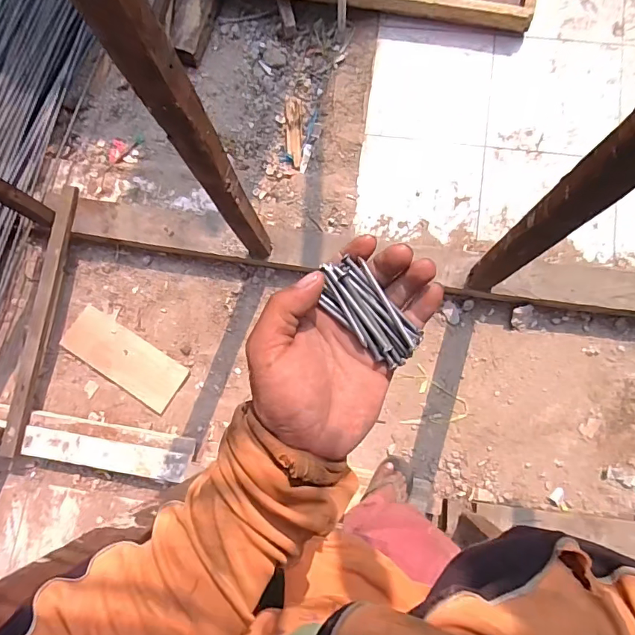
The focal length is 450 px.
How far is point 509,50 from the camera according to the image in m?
1.574

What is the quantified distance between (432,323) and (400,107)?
2.457 ft

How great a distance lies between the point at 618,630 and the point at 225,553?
0.635 feet

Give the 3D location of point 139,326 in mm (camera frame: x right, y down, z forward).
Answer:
(-569, 30, 1426)

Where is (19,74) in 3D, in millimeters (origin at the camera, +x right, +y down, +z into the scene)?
(-1029, -839, 1540)

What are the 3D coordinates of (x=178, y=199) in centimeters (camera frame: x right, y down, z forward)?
(-46.1, -39.2, 148.6)

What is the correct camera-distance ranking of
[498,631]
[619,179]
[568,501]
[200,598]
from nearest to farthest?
1. [498,631]
2. [200,598]
3. [619,179]
4. [568,501]

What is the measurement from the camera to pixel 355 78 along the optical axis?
158.0cm

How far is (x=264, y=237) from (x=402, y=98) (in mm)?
757

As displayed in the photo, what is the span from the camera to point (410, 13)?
1.569 meters

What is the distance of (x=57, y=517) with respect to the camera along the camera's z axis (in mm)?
1322

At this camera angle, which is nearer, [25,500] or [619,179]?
[619,179]

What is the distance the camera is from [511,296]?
1.294 m

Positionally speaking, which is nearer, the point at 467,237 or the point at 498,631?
the point at 498,631

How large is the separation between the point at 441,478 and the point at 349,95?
1.292 meters

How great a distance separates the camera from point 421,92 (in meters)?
1.531

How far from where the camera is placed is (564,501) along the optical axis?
1.248m

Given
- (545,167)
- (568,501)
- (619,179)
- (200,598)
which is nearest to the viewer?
(200,598)

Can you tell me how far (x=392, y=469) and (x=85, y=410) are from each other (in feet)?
3.104

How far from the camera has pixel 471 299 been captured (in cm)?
137.3

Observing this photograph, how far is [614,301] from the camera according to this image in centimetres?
132.1

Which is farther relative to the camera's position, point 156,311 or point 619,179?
point 156,311

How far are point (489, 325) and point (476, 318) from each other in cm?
4.5
